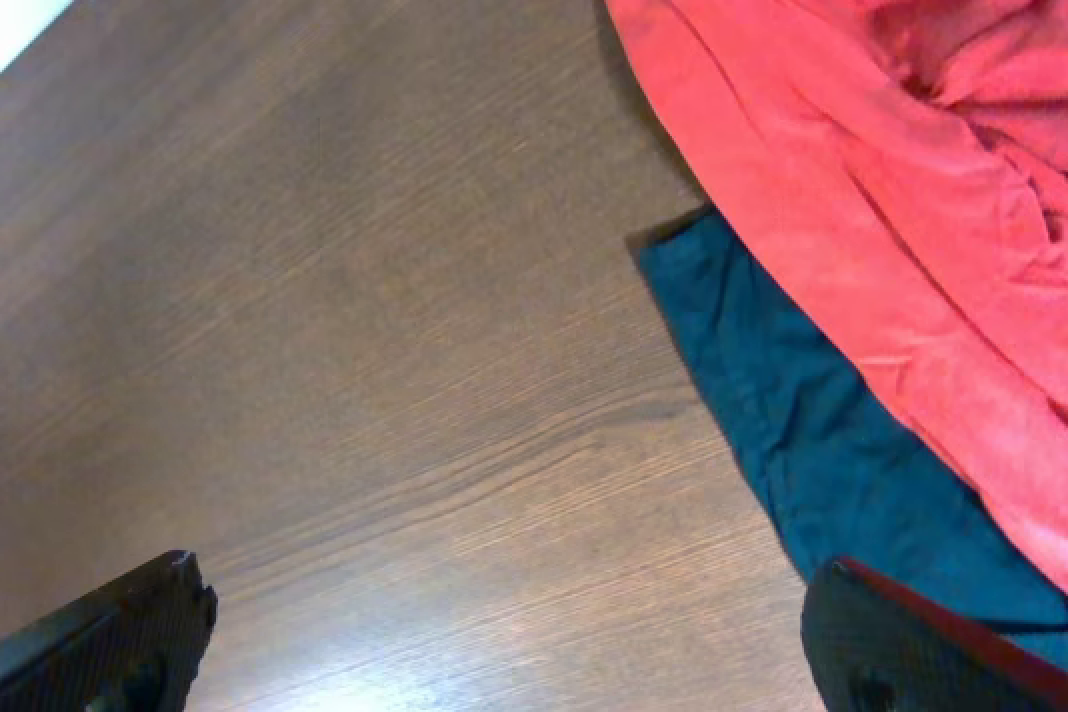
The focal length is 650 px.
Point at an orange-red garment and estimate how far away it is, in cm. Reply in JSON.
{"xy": [909, 129], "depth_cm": 26.6}
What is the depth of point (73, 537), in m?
0.49
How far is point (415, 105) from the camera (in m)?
0.37
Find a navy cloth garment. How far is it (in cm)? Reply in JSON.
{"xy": [861, 495], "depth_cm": 31.1}
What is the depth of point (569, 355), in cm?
36.2
